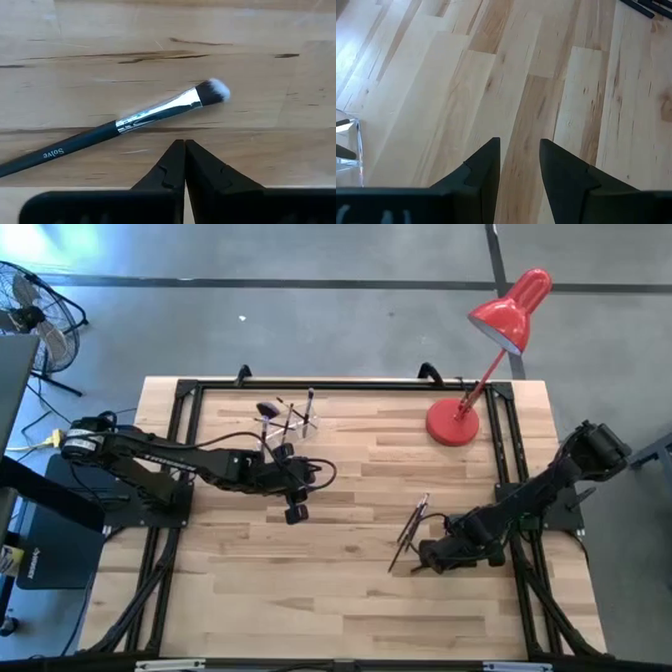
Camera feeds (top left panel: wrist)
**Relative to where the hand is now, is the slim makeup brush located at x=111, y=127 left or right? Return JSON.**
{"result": "left"}

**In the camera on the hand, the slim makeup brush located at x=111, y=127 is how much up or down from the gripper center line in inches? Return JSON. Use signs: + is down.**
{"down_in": -0.6}

